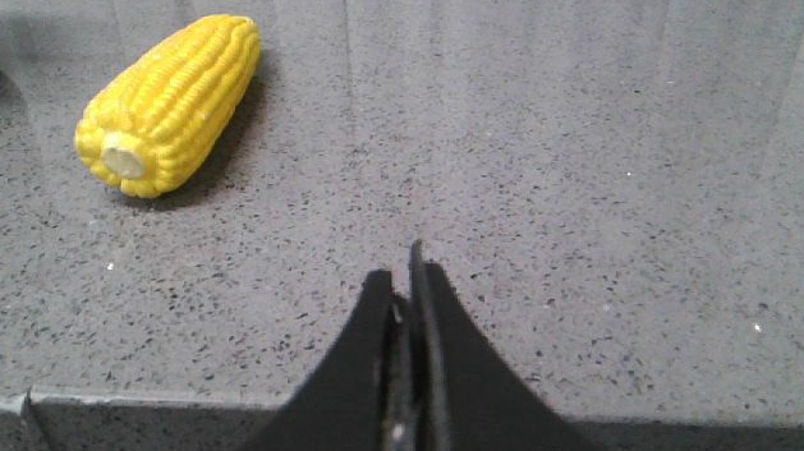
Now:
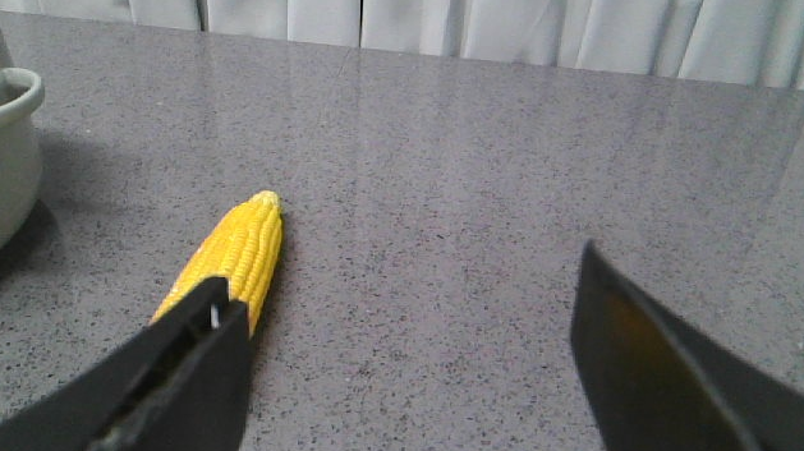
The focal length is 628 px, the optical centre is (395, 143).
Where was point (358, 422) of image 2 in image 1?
[356, 186]
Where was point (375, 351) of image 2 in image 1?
[371, 136]
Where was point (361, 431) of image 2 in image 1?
[359, 192]
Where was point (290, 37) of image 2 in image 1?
out of view
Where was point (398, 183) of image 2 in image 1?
[388, 23]
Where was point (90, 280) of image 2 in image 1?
[48, 106]
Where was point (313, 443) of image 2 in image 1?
[305, 205]
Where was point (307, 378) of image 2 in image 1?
[296, 159]
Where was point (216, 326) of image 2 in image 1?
on the gripper
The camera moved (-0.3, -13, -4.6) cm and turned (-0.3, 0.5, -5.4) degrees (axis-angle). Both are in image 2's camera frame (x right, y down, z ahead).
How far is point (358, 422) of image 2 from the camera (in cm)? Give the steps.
In image 1: (356, 186)
Lens distortion: small
Corrected for the turn = (356, 186) rotated by (0.3, -0.5, 5.4) degrees = (347, 179)
Parallax in y = 179 − 422 = -243 px
Pixels from centre = 179 − 143 = 36 px
Depth = (focal length × move down − pixels from centre × move ahead) / parallax = (628 × (-13) − 36 × (-4.6)) / (-243) = (-8164 − (-165.6)) / (-243) = -7998.4 / (-243) = 32.9 cm
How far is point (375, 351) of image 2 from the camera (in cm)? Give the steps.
In image 1: (371, 136)
Lens distortion: small
Corrected for the turn = (371, 136) rotated by (0.3, -0.5, 5.4) degrees = (366, 130)
Parallax in y = 130 − 351 = -221 px
Pixels from centre = 130 − 143 = -13 px
Depth = (focal length × move down − pixels from centre × move ahead) / parallax = (628 × (-13) − (-13) × (-4.6)) / (-221) = (-8164 − 59.8) / (-221) = -8223.8 / (-221) = 37.2 cm
